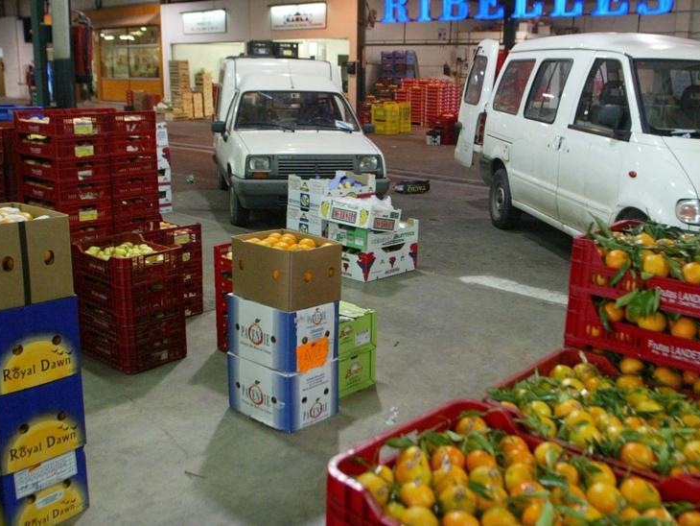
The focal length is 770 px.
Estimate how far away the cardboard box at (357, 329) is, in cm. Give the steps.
Opposite edges: (346, 301), (346, 356)
Physical span ≈ 34.4 cm
Span in pixels = 356 - 301 = 55 px
Distance from the camera = focal length × physical span / span in pixels = 770 × 34.4 / 55 = 481.6 cm
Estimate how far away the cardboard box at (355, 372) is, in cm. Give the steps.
Opposite edges: (373, 347), (339, 398)
Physical span ≈ 37.9 cm
Span in pixels = √((373 - 339)² + (398 - 347)²) = 61 px
Distance from the camera = focal length × physical span / span in pixels = 770 × 37.9 / 61 = 478.4 cm
